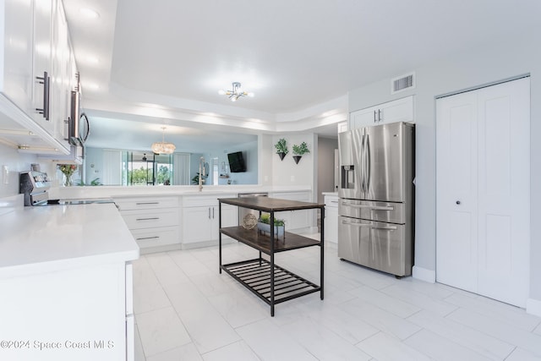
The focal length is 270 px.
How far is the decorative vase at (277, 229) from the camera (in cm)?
287.5
